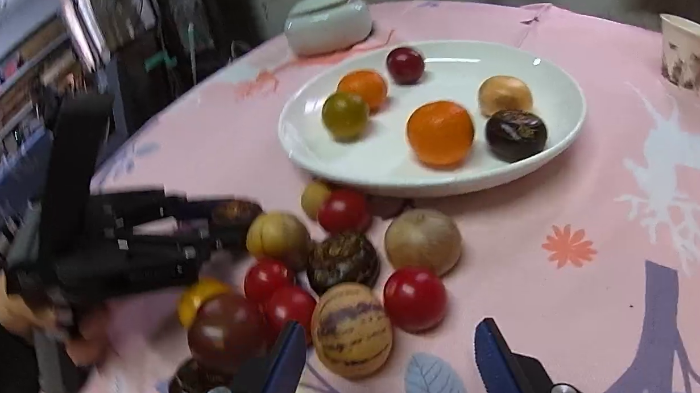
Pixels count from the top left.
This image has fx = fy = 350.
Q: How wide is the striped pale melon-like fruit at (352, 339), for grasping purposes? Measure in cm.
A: around 3.6 cm
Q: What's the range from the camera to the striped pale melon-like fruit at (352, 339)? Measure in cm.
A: around 13.9 cm
